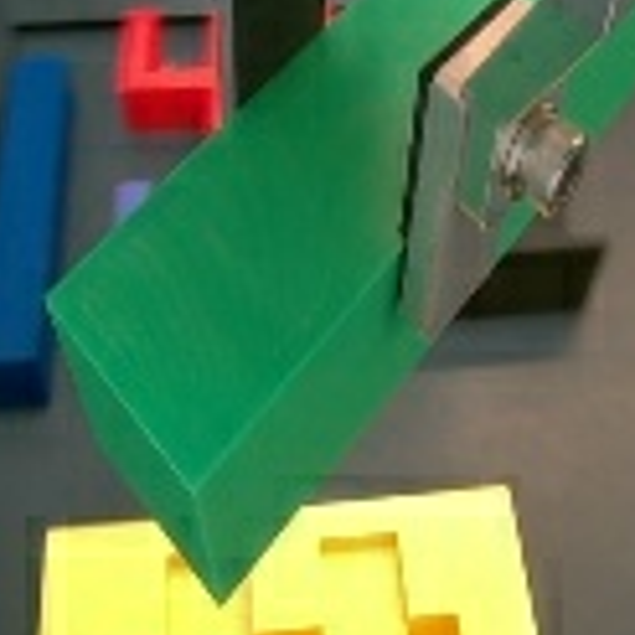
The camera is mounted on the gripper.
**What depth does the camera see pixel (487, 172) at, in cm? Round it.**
about 12 cm

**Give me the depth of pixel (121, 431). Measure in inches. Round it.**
about 6 in

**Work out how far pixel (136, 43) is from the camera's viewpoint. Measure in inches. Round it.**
about 23 in

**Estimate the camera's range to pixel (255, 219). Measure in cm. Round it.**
about 15 cm

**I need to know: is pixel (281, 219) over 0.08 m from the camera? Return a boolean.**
true

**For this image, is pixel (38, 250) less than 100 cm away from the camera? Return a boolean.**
true

